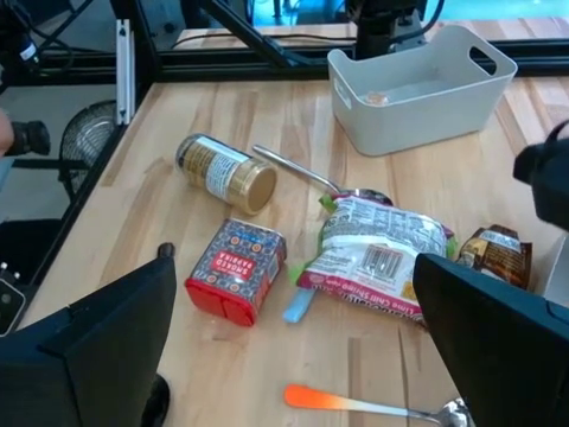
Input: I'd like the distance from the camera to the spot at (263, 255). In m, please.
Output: About 0.350 metres.
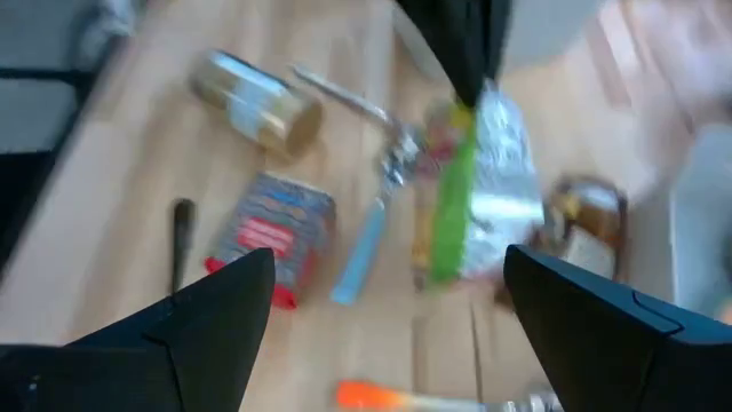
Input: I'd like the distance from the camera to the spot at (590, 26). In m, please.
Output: About 0.419 metres.
